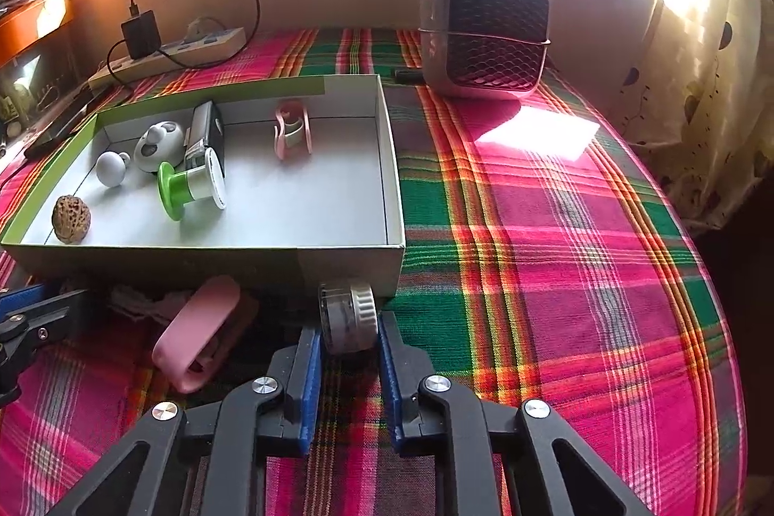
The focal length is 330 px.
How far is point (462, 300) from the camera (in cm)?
13.5
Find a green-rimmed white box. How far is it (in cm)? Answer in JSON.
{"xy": [394, 181], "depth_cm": 13.6}
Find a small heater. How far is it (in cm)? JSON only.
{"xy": [487, 37], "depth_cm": 20.1}
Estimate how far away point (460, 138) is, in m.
0.214
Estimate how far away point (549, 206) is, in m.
0.172
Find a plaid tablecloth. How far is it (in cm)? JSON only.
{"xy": [535, 229], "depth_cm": 16.0}
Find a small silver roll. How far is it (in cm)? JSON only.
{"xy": [348, 318], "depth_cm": 10.7}
